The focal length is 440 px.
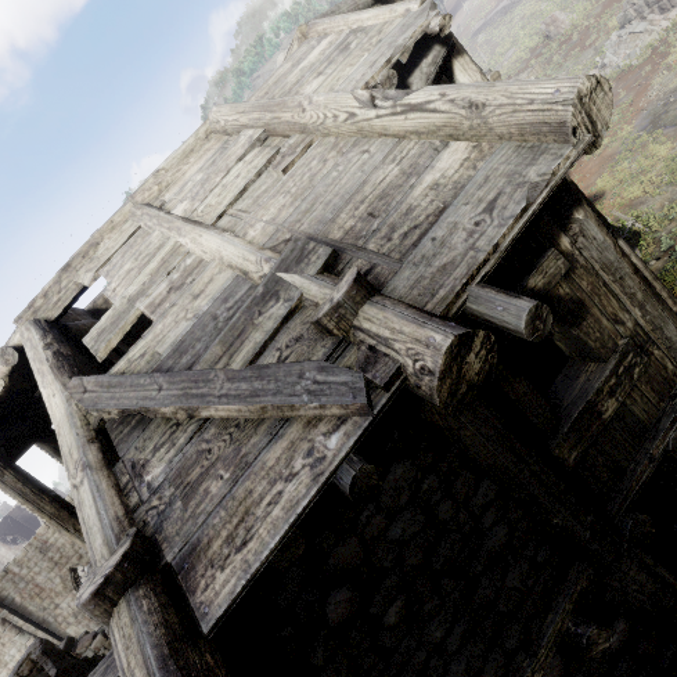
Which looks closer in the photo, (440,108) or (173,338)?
(440,108)

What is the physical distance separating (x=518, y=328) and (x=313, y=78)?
5.76 meters

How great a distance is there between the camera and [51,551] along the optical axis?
24.5 meters

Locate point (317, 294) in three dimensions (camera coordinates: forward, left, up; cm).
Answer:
(362, 18, 36)

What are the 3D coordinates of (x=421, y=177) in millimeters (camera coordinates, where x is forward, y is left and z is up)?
(4028, -739, 1454)

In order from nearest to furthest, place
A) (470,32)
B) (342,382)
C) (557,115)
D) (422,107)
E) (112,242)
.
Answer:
(342,382), (557,115), (422,107), (112,242), (470,32)

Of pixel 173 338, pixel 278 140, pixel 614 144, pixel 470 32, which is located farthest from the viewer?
pixel 470 32

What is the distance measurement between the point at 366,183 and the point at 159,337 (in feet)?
8.82

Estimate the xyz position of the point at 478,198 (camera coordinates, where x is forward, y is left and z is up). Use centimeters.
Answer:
(346, -107, 108)

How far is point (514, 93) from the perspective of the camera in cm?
353

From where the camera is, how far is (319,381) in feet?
10.3

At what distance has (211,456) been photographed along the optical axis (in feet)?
10.9

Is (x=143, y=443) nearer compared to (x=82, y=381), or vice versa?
(x=143, y=443)

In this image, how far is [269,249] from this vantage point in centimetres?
455

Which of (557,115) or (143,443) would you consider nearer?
(557,115)

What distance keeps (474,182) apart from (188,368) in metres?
2.98

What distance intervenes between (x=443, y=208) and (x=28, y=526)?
220ft

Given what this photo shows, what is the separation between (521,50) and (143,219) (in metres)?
31.8

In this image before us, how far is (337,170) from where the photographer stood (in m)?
4.81

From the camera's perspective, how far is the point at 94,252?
272 inches

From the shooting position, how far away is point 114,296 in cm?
583

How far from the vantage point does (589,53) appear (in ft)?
73.5

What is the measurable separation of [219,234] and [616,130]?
54.5 ft
